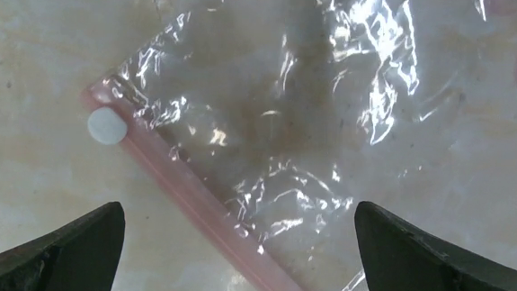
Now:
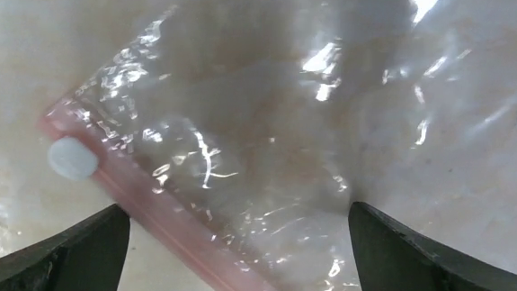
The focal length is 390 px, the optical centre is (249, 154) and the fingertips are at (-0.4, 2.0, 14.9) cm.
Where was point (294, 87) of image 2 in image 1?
[285, 72]
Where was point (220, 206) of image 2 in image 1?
[226, 174]
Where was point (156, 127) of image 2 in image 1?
[176, 102]
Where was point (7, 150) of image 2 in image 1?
[52, 120]
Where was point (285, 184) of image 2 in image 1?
[278, 154]
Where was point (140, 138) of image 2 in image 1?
[162, 111]
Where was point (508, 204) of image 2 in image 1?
[462, 177]
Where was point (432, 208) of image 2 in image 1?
[401, 180]
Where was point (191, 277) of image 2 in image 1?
[198, 245]
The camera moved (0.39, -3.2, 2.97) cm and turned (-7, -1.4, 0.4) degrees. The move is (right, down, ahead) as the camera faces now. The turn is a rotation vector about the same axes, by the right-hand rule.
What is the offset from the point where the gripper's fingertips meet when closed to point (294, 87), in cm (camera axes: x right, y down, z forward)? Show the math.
Match in image 1: (285, 72)
Lens distortion: small
Corrected for the turn = (285, 72) rotated by (7, 1.4, -0.4) degrees = (295, 20)
Disparity in y = 20 − 87 = -67 px
Pixels from centre = 20 − 154 = -134 px
Depth = (focal length × move down − pixels from centre × move ahead) / disparity = (390 × (-3.2) − (-134) × 2.97) / (-67) = (-1248 − (-397.98)) / (-67) = -850.02 / (-67) = 12.7 cm
Right of the camera = (x − centre x) × depth / focal length = (294 − 249) × 12.7 / 390 = 1.5 cm
Down from the camera = (y − centre y) × depth / focal length = (87 − 154) × 12.7 / 390 = -2.2 cm
Offset = (right, down, depth) − fingertips = (1.5, -2.2, 12.7) − (-0.4, 2.0, 14.9) = (1.9, -4.2, -2.2) cm
Would closing now pinch that exact spot? no
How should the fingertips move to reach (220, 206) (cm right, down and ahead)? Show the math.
Match in image 1: (226, 174)
Lens distortion: small
Corrected for the turn = (226, 174) rotated by (7, 1.4, -0.4) degrees = (236, 126)
Disparity in y = 126 − 206 = -80 px
Pixels from centre = 126 − 154 = -28 px
Depth = (focal length × move down − pixels from centre × move ahead) / disparity = (390 × (-3.2) − (-28) × 2.97) / (-80) = (-1248 − (-83.16)) / (-80) = -1164.84 / (-80) = 14.6 cm
Right of the camera = (x − centre x) × depth / focal length = (220 − 249) × 14.6 / 390 = -1.1 cm
Down from the camera = (y − centre y) × depth / focal length = (206 − 154) × 14.6 / 390 = 1.9 cm
Offset = (right, down, depth) − fingertips = (-1.1, 1.9, 14.6) − (-0.4, 2.0, 14.9) = (-0.7, -0.1, -0.3) cm
Would closing now pinch that exact spot? yes
